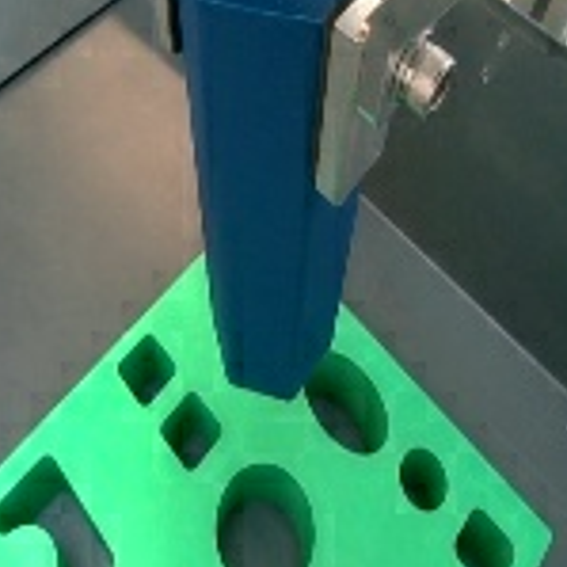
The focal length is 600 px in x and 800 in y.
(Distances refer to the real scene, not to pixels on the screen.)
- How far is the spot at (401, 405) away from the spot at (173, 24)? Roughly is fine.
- Best guess: 26 cm.
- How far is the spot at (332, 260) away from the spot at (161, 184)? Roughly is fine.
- Best guess: 32 cm.
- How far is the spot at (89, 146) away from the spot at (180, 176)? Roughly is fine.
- Best guess: 8 cm.
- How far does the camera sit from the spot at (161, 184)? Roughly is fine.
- 47 cm, roughly.
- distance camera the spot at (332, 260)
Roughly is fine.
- 18 cm or so.
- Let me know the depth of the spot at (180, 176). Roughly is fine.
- Looks like 48 cm.
